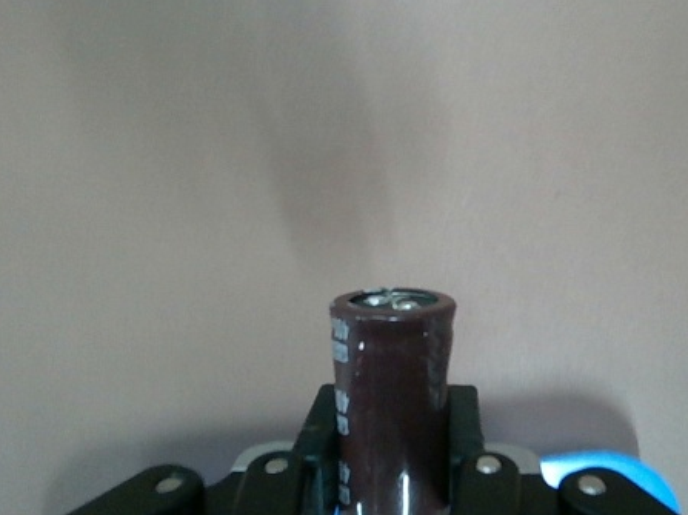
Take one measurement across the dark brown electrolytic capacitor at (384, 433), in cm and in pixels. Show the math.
Physical span ≈ 2.4 cm
Edges: (339, 433), (447, 433)
Span in pixels = 447 - 339 = 108 px
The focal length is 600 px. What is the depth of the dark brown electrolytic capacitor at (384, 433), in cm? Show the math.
Depth = focal length · physical span / span in pixels = 600 · 2.4 / 108 = 13.3 cm
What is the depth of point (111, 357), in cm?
24.9
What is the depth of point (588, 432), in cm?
26.7
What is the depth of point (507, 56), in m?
0.241
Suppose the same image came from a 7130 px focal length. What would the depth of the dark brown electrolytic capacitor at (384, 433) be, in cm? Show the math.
Depth = focal length · physical span / span in pixels = 7130 · 2.4 / 108 = 158.4 cm
